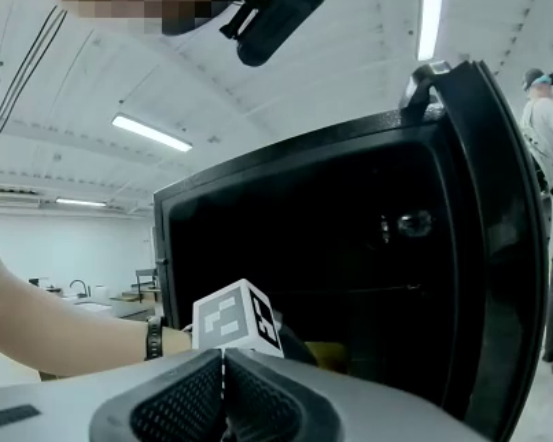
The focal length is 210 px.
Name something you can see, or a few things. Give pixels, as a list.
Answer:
- mini fridge (324, 243)

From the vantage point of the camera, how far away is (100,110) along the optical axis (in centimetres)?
182.6

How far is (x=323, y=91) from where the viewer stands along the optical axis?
2.85 meters

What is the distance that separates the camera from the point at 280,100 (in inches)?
113.93

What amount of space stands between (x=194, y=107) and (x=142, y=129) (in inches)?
30.35

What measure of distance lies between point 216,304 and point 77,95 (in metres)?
2.82

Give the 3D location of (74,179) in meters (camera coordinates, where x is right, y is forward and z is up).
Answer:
(-3.958, 2.928, 0.988)

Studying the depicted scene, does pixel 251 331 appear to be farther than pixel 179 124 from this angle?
No

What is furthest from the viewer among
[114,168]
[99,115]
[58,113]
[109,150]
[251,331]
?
[114,168]

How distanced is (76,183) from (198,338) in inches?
199.13

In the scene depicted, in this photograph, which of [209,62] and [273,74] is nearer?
[209,62]

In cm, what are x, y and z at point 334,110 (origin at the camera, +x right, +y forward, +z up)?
(99.2, 330.2, 180.3)

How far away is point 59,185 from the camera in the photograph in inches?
106.51

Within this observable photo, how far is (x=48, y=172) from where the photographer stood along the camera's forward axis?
91.08 inches

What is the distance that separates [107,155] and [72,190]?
5.175 ft

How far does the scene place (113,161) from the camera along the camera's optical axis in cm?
297.5

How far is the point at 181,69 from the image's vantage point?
1.64 m

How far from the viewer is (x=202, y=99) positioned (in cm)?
241.0
